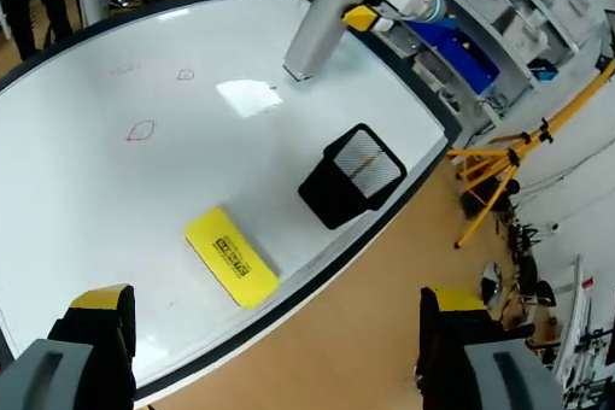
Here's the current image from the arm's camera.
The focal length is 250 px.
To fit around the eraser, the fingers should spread 4.9 centimeters.
